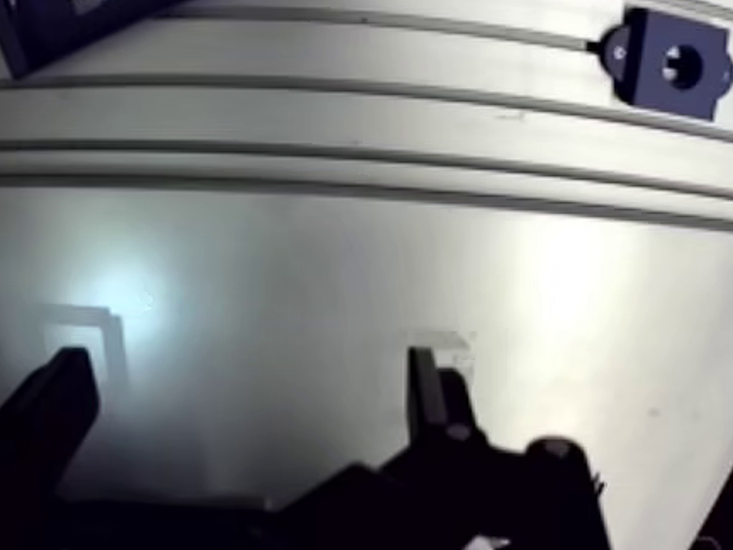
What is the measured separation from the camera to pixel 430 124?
0.46 metres

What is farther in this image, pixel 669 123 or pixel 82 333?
pixel 82 333

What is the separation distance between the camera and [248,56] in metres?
0.44

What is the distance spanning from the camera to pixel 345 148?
1.553ft

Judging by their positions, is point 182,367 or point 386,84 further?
point 182,367

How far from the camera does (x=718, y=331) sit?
545 millimetres

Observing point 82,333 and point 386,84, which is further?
point 82,333

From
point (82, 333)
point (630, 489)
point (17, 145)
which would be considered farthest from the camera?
point (630, 489)

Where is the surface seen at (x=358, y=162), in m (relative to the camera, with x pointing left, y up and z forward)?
(0.006, 0.083, 0.476)

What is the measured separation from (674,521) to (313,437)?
1.446 ft

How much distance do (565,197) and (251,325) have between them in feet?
0.89

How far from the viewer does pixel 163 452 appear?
1.877 ft

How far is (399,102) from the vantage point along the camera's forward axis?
0.46 m

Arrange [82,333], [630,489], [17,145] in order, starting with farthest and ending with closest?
[630,489] → [82,333] → [17,145]

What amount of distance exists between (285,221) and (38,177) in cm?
20.3

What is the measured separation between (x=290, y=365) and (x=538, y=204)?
0.787 ft

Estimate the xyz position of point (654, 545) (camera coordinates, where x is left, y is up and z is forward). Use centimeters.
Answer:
(-34.5, -32.2, 67.5)

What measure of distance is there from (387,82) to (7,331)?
38.4 cm

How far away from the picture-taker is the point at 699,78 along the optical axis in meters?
0.43

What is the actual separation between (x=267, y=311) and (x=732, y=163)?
1.342ft

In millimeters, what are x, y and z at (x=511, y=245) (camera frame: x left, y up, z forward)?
(-113, 23, 500)

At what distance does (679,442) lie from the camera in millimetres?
603

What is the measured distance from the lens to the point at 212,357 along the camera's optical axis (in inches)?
20.83
